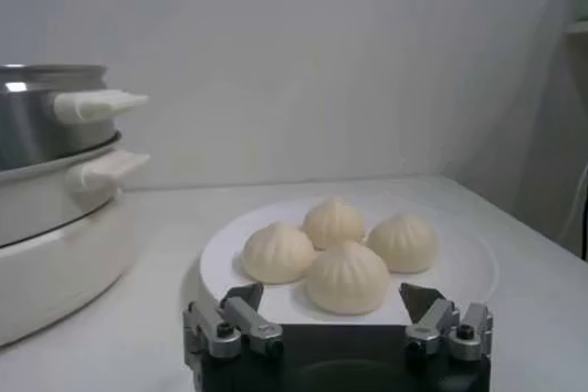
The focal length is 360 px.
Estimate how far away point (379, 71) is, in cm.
65.3
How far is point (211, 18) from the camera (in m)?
0.596
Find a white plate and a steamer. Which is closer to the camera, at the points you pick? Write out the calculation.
White plate: pixel (461, 271), depth: about 38.4 cm
Steamer: pixel (23, 198), depth: about 29.0 cm
Comparison: 29.0 < 38.4
Closer: steamer
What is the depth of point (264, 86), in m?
0.642
